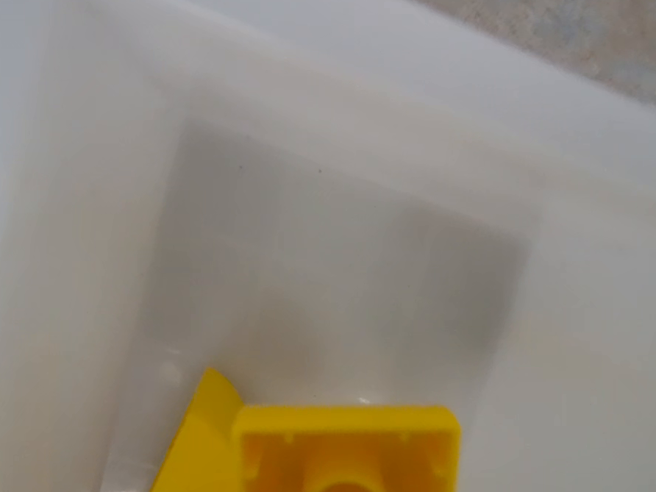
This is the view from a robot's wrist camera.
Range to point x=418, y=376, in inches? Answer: 5
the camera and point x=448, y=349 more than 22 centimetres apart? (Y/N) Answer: N
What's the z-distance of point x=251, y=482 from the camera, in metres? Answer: 0.07
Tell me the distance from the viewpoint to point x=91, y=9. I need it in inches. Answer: 2
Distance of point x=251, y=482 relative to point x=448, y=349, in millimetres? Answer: 83
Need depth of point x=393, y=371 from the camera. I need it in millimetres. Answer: 137
